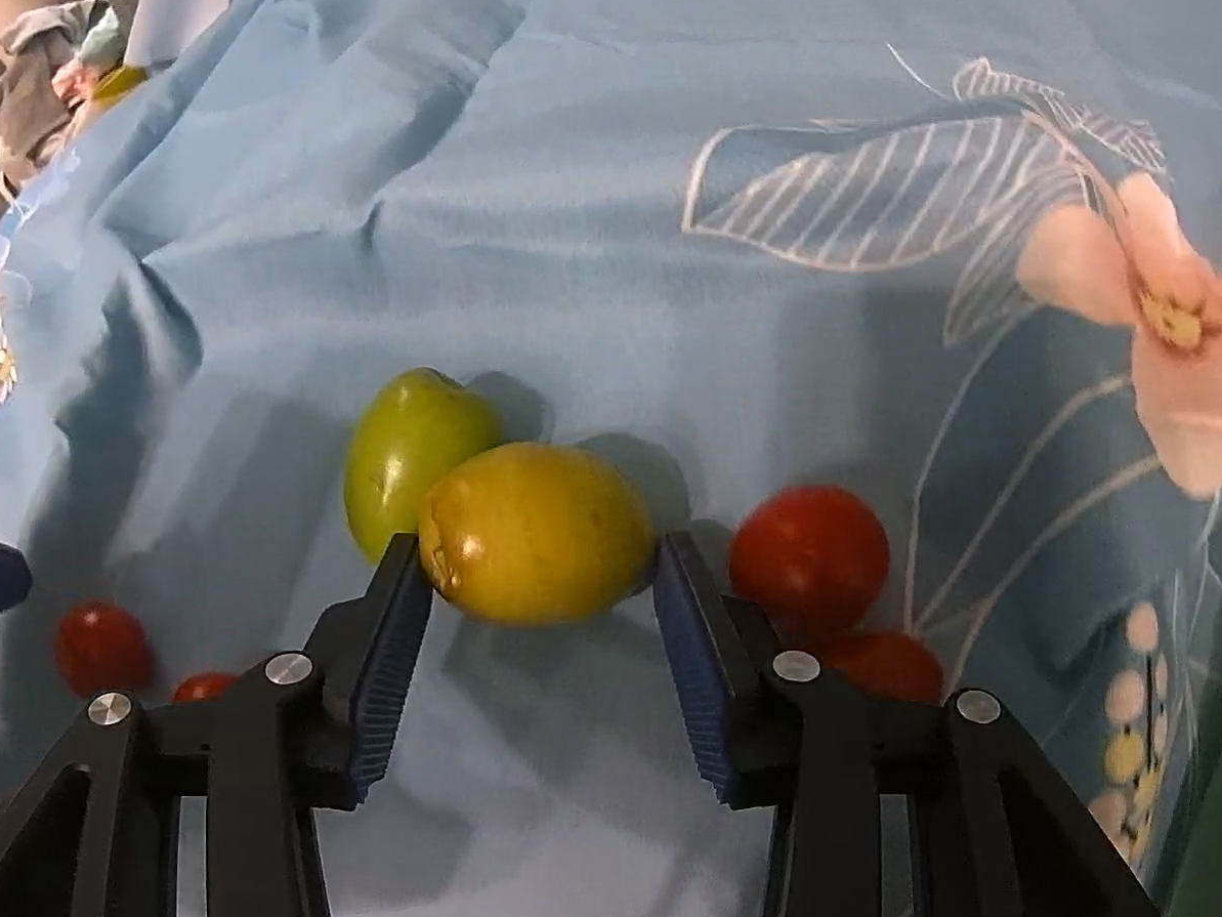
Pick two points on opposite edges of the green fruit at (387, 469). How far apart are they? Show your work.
Actual size ≈ 3.9 cm
Edge pixels: (345, 515), (466, 388)
Size in the image = √((466 − 345)² + (515 − 388)²) = 175 px
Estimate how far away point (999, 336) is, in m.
0.104
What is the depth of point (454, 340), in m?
0.164
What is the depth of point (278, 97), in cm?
27.6
